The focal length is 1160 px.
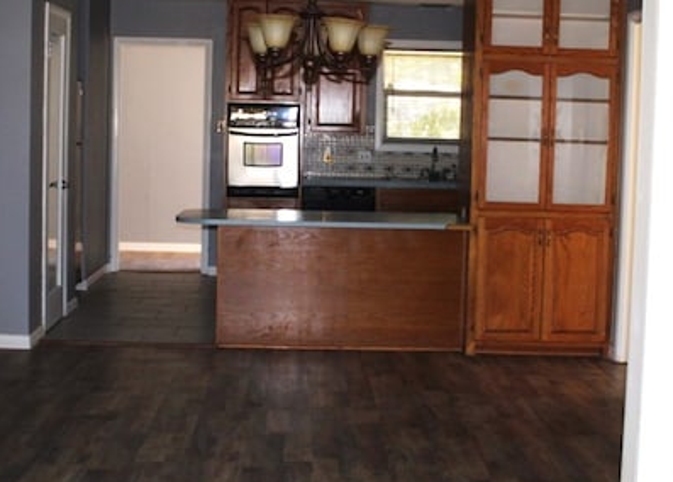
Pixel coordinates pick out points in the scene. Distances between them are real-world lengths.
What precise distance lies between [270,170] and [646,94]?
6890 millimetres

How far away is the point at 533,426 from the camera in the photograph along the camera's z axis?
5357 mm

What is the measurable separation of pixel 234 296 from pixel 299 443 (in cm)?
224

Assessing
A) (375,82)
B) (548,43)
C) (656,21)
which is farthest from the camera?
(375,82)

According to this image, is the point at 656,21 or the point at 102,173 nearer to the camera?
the point at 656,21

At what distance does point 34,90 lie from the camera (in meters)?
6.95

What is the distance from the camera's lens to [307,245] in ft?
23.3

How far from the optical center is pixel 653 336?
2979mm

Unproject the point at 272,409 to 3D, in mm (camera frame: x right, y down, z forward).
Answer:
(-309, 812, 5608)

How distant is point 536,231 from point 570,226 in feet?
0.69

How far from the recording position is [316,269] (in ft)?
23.4

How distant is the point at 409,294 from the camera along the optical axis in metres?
7.13

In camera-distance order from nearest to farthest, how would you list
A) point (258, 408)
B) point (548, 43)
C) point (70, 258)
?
point (258, 408) → point (548, 43) → point (70, 258)

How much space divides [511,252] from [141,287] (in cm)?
364

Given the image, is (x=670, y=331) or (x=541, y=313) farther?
(x=541, y=313)

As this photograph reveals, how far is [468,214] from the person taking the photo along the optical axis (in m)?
7.15

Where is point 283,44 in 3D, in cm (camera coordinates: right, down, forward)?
(-25, -94, 562)

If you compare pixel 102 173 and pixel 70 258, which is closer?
pixel 70 258

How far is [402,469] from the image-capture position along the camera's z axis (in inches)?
183

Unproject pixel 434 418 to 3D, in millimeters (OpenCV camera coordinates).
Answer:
(467, 840, 5501)

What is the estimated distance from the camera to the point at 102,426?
17.2ft

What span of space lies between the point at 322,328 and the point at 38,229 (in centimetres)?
186

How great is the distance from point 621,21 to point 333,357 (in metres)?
2.66
